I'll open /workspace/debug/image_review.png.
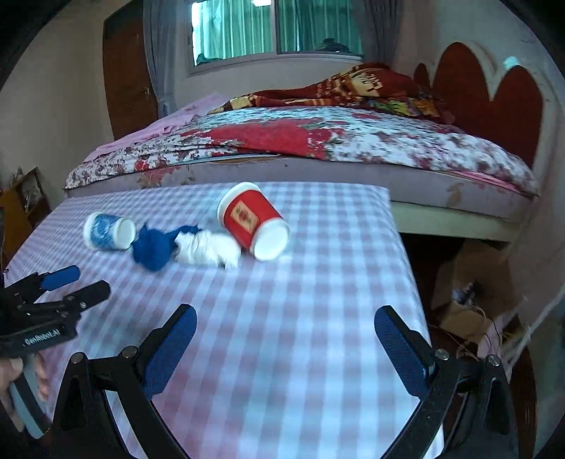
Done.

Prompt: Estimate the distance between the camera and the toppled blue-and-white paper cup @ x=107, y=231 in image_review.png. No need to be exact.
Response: 26cm

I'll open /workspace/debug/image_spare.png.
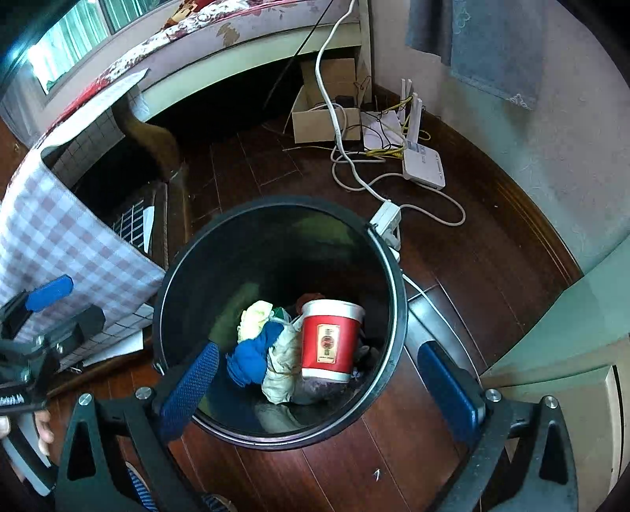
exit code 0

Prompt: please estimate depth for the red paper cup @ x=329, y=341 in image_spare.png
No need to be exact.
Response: 25cm

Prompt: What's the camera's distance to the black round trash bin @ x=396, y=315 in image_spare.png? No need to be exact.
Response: 17cm

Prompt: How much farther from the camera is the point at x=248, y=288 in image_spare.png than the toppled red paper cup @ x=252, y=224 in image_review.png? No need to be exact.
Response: 12cm

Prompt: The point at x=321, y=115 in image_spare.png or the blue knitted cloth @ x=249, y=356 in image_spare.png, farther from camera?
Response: the point at x=321, y=115 in image_spare.png

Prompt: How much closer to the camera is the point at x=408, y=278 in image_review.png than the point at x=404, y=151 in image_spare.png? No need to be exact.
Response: 31cm

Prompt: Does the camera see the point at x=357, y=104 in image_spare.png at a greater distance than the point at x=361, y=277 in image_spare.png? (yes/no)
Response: yes

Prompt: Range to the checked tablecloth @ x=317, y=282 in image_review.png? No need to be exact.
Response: 23cm

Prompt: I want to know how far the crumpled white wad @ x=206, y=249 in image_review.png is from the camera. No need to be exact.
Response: 24cm

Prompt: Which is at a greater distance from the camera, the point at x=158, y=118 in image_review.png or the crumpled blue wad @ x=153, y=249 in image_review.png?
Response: the point at x=158, y=118 in image_review.png

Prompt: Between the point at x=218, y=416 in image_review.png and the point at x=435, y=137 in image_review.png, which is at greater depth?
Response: the point at x=435, y=137 in image_review.png

